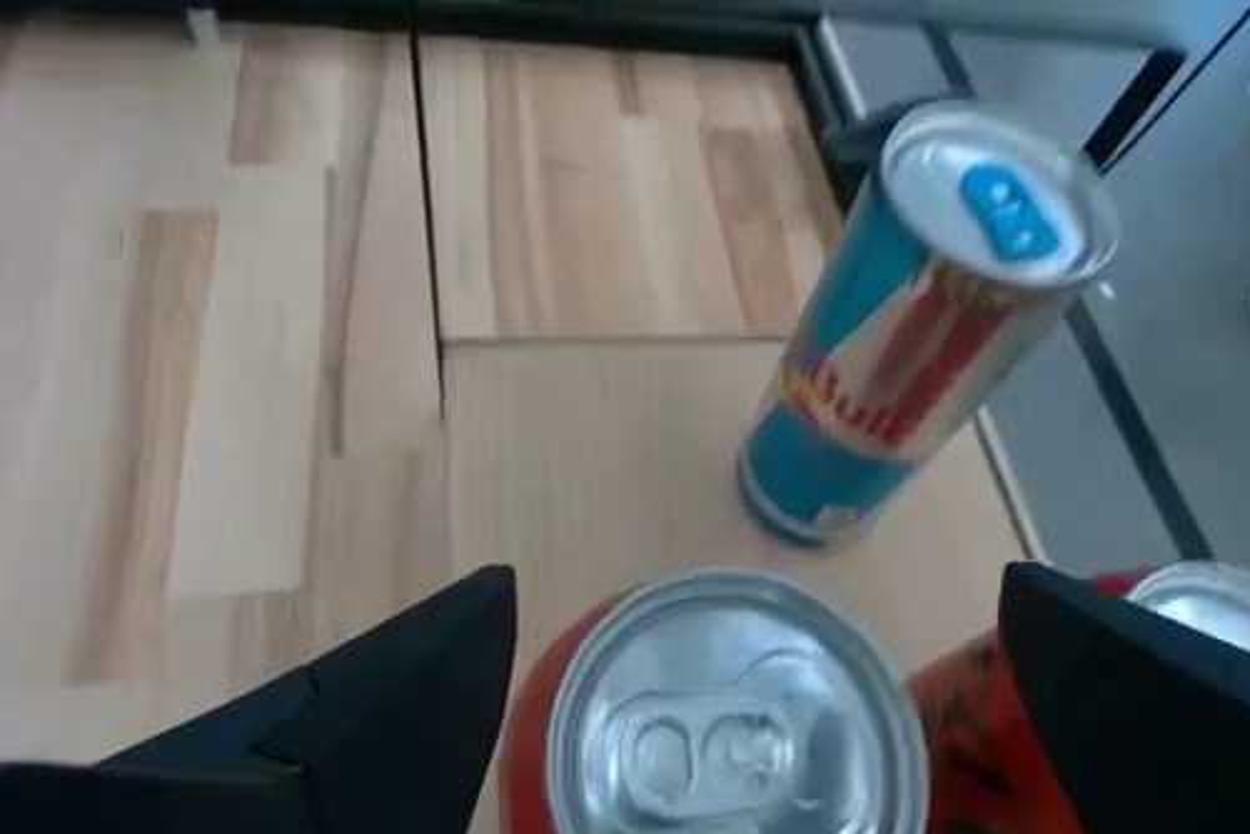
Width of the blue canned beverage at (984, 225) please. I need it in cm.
4.7 cm
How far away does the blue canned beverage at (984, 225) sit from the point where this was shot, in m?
0.164 m
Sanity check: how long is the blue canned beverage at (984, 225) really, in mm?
127 mm
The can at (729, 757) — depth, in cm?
10.9 cm
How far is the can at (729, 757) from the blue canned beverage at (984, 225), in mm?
117 mm
